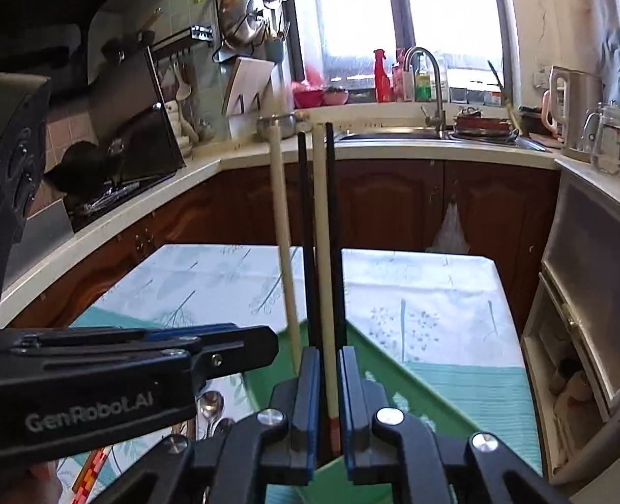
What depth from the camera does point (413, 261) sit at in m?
0.459

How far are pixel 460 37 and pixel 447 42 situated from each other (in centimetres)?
7.1

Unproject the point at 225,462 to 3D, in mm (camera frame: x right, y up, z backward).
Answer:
(-20, -48, -58)

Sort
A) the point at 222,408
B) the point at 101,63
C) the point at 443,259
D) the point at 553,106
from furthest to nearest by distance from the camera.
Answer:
the point at 101,63
the point at 553,106
the point at 443,259
the point at 222,408

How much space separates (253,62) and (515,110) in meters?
1.101

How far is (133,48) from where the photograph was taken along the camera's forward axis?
2.700 ft

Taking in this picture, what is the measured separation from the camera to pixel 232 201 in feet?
3.421

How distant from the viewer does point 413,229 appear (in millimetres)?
916

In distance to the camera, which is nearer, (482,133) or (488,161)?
(488,161)

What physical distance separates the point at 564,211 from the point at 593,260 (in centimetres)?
20.7

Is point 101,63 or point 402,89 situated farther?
point 402,89

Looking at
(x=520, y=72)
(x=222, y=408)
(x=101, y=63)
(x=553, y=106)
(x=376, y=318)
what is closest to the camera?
(x=222, y=408)

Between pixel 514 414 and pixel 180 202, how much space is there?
2.869 feet

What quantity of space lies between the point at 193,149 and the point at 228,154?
0.209 m

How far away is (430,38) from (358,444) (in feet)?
5.377

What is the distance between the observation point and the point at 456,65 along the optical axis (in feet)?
3.876

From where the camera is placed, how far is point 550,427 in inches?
22.60

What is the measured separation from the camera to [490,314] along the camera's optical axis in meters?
0.327

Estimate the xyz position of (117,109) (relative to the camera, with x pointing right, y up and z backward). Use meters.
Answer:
(-0.677, 0.510, -0.862)

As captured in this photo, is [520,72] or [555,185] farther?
[520,72]

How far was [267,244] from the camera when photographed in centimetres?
108.2

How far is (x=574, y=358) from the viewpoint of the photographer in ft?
2.005

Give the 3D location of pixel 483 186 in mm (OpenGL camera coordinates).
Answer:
(498, 200, -790)
